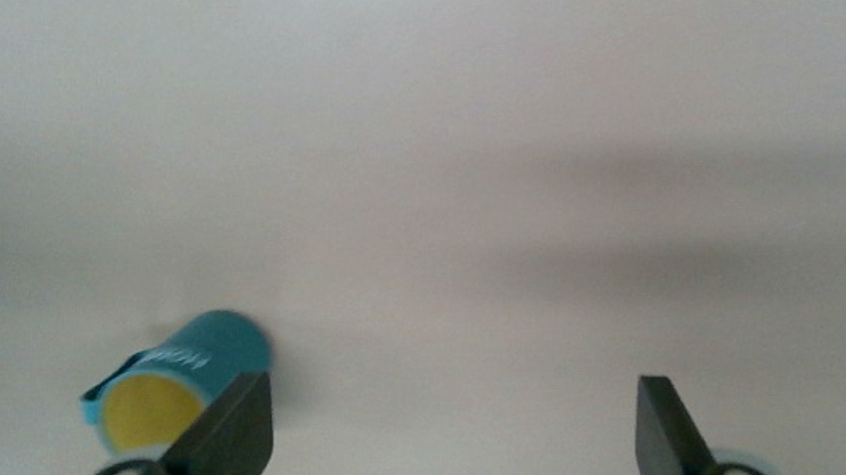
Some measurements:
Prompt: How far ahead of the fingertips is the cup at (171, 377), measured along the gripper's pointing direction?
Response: 0.234 metres

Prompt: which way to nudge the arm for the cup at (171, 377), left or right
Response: Left

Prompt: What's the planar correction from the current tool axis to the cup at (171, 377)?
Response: Left by 0.206 metres, down by 0.110 metres

